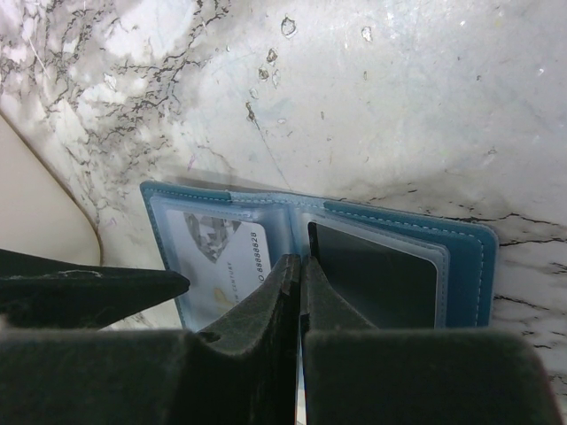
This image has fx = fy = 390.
Is pixel 84,31 in front of pixel 453,36, as seen from the camera? Answer yes or no.
No

Camera distance of pixel 215,238 in mm?
164 millimeters

What distance separates pixel 215,238 from pixel 84,31 in mm?
130 millimeters

Which one is less deep in the scene, pixel 556,183 or pixel 342,52?
Pixel 556,183

how far pixel 453,36 from pixel 556,183
[mm]
44 millimeters

